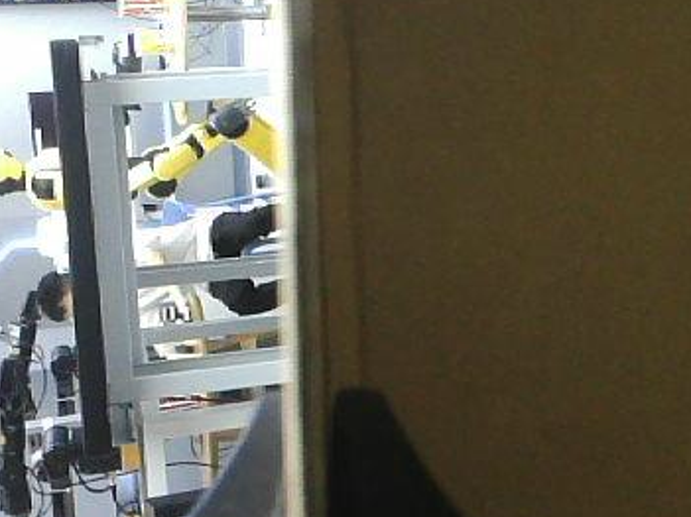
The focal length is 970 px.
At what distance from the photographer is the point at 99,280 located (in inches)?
62.58

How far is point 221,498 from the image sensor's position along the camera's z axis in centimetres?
9.1

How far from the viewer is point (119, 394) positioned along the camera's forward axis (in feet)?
5.383

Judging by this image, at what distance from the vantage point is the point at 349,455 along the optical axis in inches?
3.93

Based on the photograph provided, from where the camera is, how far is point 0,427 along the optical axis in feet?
5.811

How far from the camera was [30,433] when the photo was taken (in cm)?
183.5

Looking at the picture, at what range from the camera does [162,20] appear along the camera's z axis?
11.924 feet

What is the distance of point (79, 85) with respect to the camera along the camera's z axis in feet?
4.997

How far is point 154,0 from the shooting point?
359.5cm

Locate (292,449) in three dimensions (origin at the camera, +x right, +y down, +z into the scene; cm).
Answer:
(-0.5, 1.9, 9.8)

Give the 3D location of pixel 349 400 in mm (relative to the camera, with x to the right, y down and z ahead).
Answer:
(0, 16, 114)
